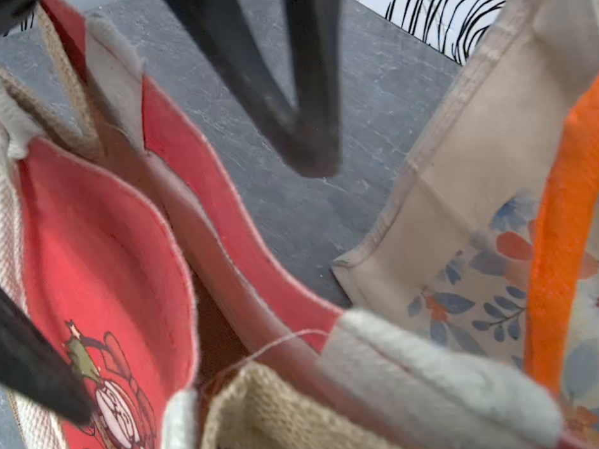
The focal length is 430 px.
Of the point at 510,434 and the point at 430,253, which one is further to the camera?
the point at 430,253

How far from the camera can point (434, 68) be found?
1.926 ft

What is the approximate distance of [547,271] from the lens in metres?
0.197

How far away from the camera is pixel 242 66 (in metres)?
0.118

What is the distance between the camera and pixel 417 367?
0.085 meters

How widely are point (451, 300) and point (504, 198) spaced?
78mm

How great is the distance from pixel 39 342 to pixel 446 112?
0.803ft

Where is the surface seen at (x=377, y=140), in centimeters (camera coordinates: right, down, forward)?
(7.6, -8.3, 49.1)

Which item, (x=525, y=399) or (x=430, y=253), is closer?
(x=525, y=399)

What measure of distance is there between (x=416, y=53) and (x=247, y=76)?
0.535m

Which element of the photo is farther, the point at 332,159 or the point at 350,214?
the point at 350,214

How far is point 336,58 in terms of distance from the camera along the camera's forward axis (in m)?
0.101

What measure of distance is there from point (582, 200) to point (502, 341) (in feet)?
0.435

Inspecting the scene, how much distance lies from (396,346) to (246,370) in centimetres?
2.8

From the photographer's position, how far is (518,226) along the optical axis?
0.862 feet

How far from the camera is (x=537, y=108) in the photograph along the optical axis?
9.21 inches

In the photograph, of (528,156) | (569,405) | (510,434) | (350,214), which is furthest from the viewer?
(350,214)

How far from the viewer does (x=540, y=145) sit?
0.239m

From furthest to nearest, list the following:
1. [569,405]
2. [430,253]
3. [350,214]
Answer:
1. [350,214]
2. [430,253]
3. [569,405]

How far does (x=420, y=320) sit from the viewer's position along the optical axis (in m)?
0.343

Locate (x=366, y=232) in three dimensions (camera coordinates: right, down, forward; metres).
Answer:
(0.055, 0.007, 0.415)

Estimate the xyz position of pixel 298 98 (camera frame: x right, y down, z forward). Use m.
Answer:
(-0.001, -0.029, 0.109)

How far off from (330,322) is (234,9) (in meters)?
0.084
